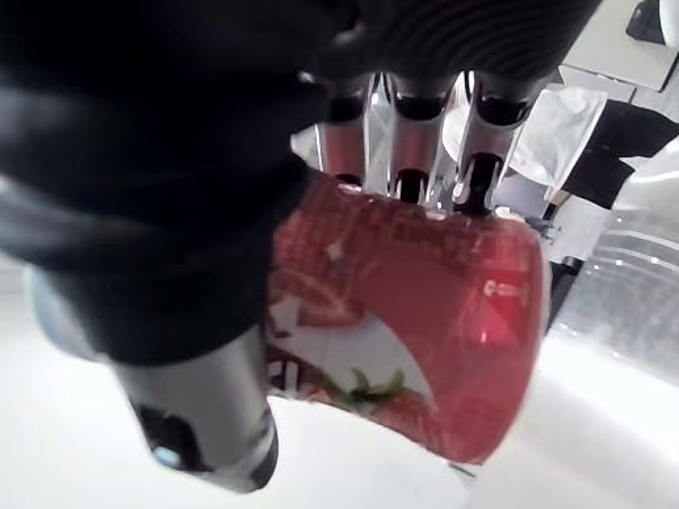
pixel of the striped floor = Striped floor not visible.
3D distance between pixel (130, 444) and pixel (63, 425) = 209 mm.
red gum tub pixel = (410, 308)
